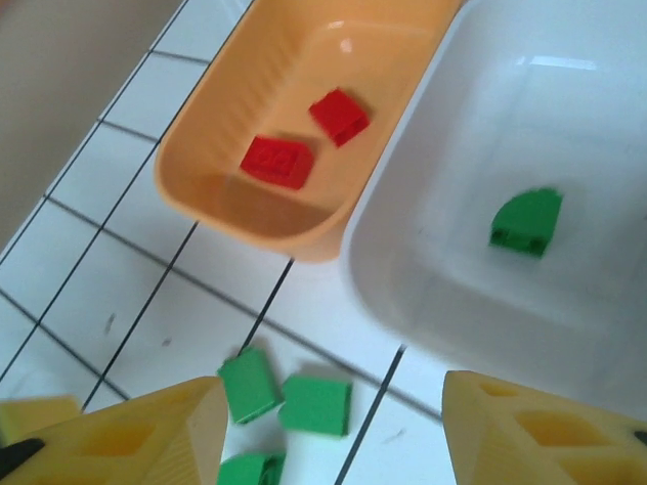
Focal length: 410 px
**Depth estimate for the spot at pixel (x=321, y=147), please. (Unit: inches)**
Roughly 12.8 inches.

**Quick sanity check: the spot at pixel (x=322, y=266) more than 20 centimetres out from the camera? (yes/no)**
Yes.

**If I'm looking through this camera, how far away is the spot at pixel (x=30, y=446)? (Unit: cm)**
Roughly 6.2 centimetres.

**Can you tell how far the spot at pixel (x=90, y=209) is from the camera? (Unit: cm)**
Roughly 39.5 centimetres.

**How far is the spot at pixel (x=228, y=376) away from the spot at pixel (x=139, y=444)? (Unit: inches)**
Roughly 8.1 inches.

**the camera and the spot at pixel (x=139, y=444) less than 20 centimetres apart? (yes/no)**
Yes.

